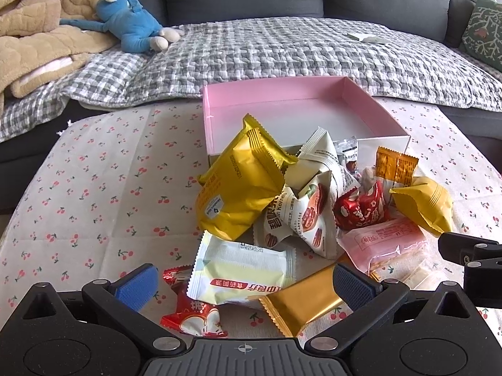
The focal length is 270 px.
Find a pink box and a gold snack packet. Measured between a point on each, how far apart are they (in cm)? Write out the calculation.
Pink box: at (290, 107), depth: about 42.5 cm
Gold snack packet: at (244, 180), depth: about 19.9 cm
Offset in the image plane: about 15.9 cm
Depth offset = 42.5 - 19.9 = 22.6 cm
Distance = sqrt(offset in the image plane^2 + depth offset^2) = sqrt(15.9^2 + 22.6^2) = 27.6 cm
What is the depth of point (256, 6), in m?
0.734
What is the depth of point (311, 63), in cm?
44.8
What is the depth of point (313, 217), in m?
0.224
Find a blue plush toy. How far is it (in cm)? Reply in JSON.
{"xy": [122, 16], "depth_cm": 59.3}
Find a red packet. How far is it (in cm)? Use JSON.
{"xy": [194, 317], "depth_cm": 18.3}
